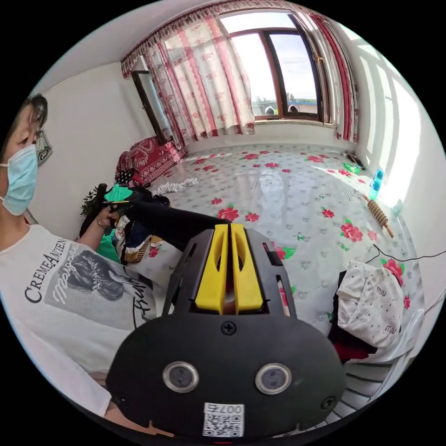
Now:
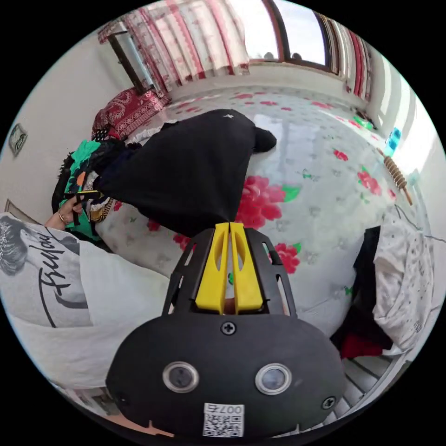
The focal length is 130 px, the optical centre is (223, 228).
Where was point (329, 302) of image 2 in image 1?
[316, 322]
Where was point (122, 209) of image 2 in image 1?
[159, 257]
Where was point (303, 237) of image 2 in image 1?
[296, 282]
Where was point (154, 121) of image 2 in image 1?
[173, 173]
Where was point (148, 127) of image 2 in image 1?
[170, 180]
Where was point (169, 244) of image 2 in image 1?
hidden
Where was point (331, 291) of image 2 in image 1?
[317, 315]
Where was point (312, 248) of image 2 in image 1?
[303, 288]
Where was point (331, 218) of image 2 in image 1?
[316, 267]
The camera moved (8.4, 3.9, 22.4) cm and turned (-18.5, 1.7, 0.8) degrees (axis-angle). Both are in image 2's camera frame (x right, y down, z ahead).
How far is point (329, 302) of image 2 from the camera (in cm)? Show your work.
In image 1: (316, 322)
Lens distortion: too large to triangulate
Depth ≈ 24.0 cm
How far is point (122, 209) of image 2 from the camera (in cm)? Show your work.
In image 1: (159, 257)
Lens distortion: too large to triangulate
Depth ≈ 54.9 cm
